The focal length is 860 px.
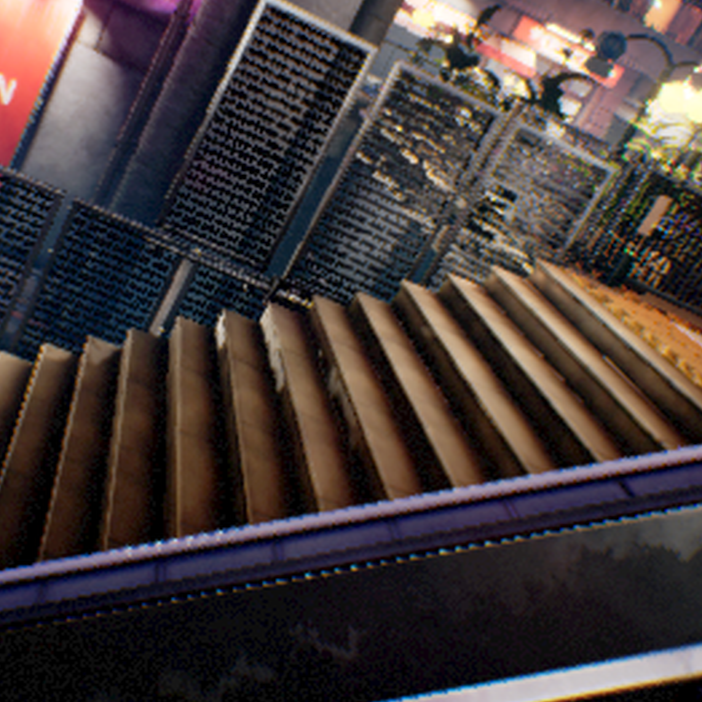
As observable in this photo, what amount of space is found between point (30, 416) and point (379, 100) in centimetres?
411

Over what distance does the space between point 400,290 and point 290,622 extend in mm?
4609

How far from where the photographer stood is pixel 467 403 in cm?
650

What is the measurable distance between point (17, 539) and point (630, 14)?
27.1m

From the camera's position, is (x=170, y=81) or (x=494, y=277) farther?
(x=170, y=81)

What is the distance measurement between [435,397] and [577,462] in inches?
49.2

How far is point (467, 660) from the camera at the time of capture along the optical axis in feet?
14.4

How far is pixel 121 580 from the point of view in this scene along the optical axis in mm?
4091

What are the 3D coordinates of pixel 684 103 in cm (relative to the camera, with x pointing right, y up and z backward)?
(312, 241, -839)

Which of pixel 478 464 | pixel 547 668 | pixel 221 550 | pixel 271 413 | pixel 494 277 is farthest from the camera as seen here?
pixel 494 277

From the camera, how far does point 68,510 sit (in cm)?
571

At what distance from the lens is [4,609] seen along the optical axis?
3.88m

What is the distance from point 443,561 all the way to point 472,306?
3856 mm

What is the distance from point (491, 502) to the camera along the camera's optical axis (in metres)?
4.38

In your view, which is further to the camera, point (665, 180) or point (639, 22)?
point (639, 22)

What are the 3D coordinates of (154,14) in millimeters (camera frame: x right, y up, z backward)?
(-3767, 6415, -15281)

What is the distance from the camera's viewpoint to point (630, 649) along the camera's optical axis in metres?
4.54

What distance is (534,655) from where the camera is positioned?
4446mm

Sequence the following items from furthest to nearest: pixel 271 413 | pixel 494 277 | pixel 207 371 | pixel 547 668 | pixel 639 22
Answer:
pixel 639 22 > pixel 494 277 > pixel 207 371 > pixel 271 413 > pixel 547 668

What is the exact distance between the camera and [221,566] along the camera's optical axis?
412 cm

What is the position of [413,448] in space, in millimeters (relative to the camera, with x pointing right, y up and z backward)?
(392, -636, -6194)

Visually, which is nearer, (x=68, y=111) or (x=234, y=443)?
(x=234, y=443)

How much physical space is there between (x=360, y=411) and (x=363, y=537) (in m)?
2.12
